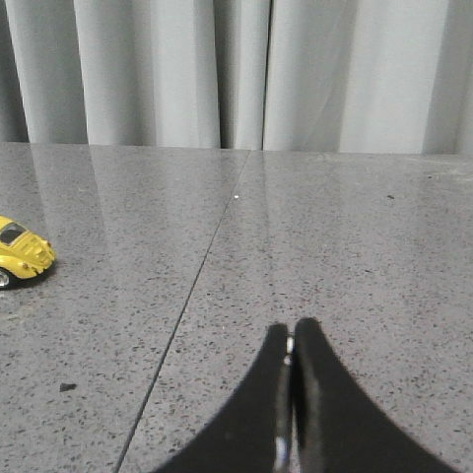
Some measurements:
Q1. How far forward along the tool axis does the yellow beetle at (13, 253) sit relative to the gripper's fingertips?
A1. 0.196 metres

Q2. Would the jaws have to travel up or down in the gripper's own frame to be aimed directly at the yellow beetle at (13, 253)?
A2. down

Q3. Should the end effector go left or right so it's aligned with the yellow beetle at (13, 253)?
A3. left

